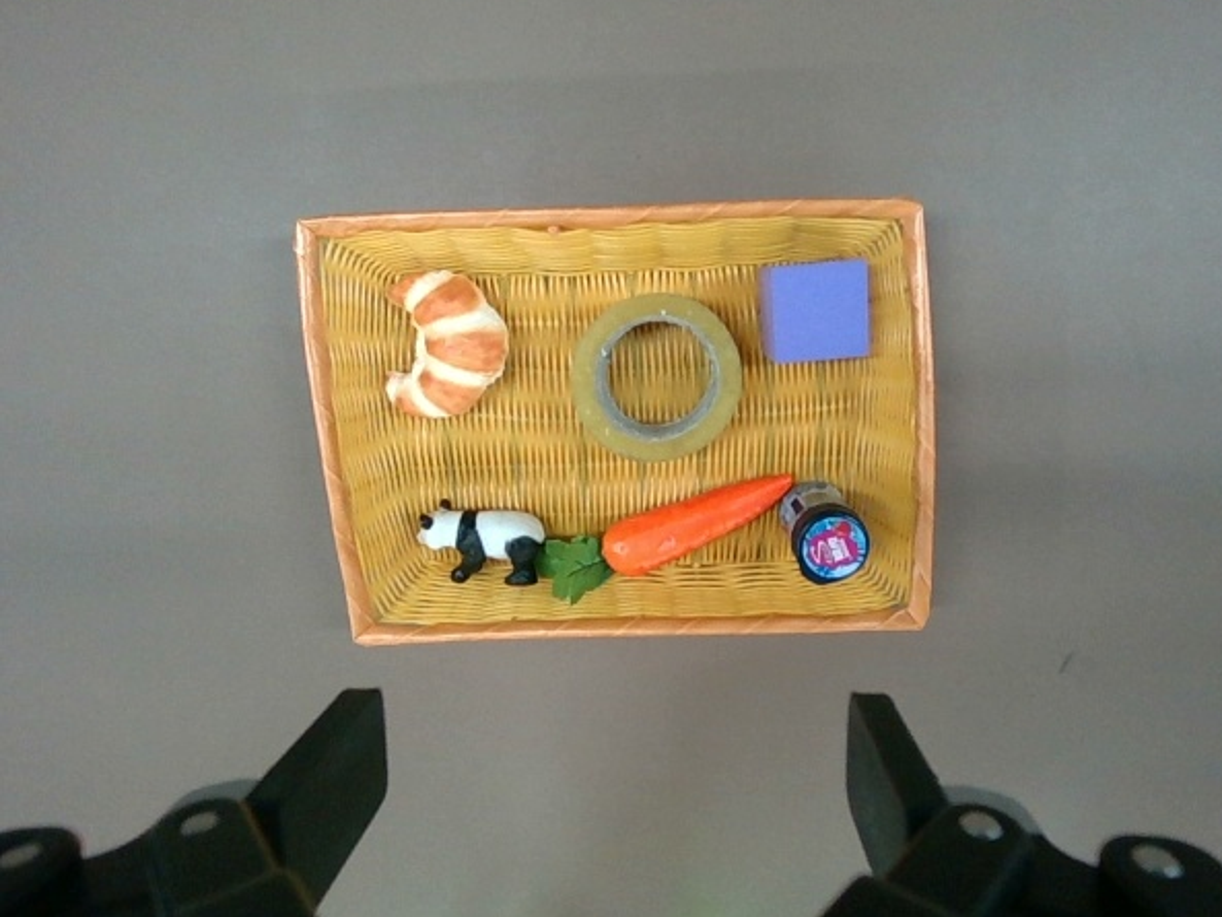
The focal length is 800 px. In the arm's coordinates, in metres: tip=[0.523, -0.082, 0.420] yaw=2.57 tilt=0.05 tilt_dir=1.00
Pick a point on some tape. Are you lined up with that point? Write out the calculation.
Tape: pixel (648, 442)
Where the gripper would land: (650, 453)
Offset right in the image ~ -0.002 m
Offset up in the image ~ 0.008 m
Image right, in the arm's axes = (cos(yaw), sin(yaw)) = (cos(2.57), sin(2.57)) = (-0.841, 0.541)
Image up, in the arm's axes = (-sin(yaw), cos(yaw)) = (-0.541, -0.841)
Move = offset right * image right + offset up * image up = -0.002 * (-0.841, 0.541) + 0.008 * (-0.541, -0.841) = (-0.003, -0.008) m
Target = tip + move = (0.523, -0.082) + (-0.003, -0.008) = (0.520, -0.090) m
Distance to move = sqrt((-0.003)**2 + (-0.008)**2) = 0.009 m
Lined up (within 0.02 m)? 0.009 < 0.02, so yes
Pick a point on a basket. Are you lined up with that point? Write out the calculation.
Basket: pixel (850, 425)
Where the gripper would land: (650, 453)
Offset right in the image ~ 0.142 m
Offset up in the image ~ 0.010 m
Image right, in the arm's axes = (cos(yaw), sin(yaw)) = (cos(2.57), sin(2.57)) = (-0.841, 0.541)
Image up, in the arm's axes = (-sin(yaw), cos(yaw)) = (-0.541, -0.841)
Move = offset right * image right + offset up * image up = 0.142 * (-0.841, 0.541) + 0.010 * (-0.541, -0.841) = (-0.125, 0.068) m
Target = tip + move = (0.523, -0.082) + (-0.125, 0.068) = (0.398, -0.014) m
Distance to move = sqrt((-0.125)**2 + 0.068**2) = 0.142 m
Lined up (within 0.02 m)? 0.142 >= 0.02, so no
